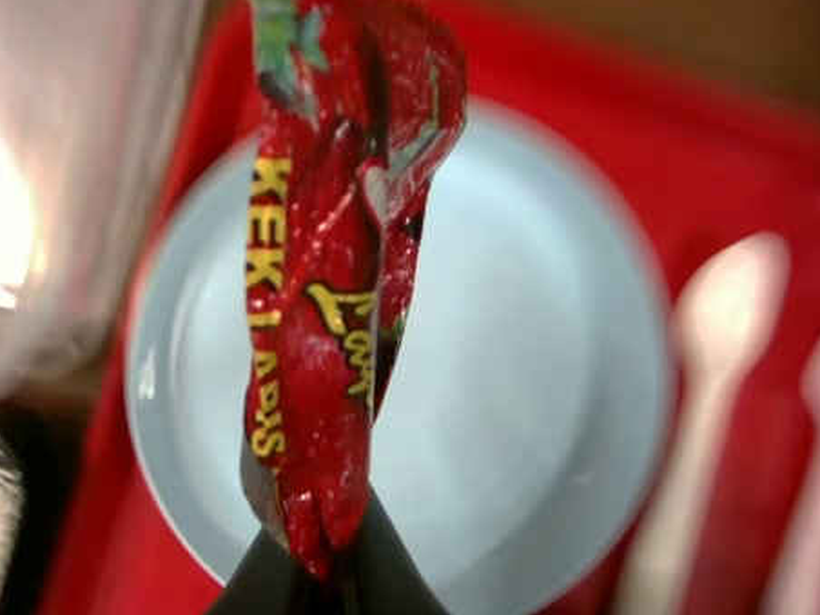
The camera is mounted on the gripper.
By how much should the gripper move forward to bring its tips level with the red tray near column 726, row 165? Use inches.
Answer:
6.5 in
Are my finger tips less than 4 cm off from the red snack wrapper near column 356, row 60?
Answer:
No
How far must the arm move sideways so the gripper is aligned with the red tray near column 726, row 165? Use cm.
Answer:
16.0 cm right
